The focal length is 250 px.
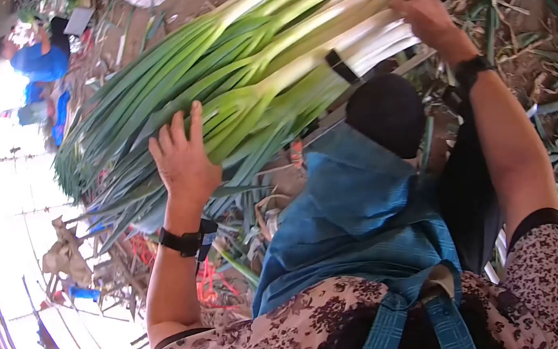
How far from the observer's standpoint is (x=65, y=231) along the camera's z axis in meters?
1.122

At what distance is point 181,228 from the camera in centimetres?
32.9

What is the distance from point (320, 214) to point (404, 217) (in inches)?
5.19

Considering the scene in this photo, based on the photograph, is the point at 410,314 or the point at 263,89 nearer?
the point at 410,314

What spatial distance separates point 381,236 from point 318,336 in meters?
0.174

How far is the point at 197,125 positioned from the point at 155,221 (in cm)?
22.4

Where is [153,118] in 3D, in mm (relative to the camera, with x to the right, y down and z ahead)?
(-225, -98, 395)

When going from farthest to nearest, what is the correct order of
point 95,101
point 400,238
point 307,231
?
1. point 95,101
2. point 307,231
3. point 400,238

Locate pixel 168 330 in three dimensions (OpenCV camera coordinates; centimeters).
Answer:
(-14.2, 21.3, 25.8)

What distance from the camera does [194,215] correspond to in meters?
0.343

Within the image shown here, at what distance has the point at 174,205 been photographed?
1.113 ft

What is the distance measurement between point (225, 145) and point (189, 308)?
0.263 metres

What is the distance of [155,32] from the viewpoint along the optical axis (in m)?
1.090

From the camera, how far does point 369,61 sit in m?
0.464

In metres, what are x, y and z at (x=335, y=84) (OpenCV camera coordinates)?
(0.115, -0.176, 0.462)

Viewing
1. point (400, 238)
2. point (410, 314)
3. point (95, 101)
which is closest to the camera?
point (410, 314)

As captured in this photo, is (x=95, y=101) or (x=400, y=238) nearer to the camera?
(x=400, y=238)

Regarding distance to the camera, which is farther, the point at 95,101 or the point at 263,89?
the point at 95,101

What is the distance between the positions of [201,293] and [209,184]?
1.078 metres

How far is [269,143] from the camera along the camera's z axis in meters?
0.518

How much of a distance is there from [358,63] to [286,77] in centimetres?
18.1

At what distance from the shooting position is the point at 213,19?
379mm

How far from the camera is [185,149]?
0.358 m
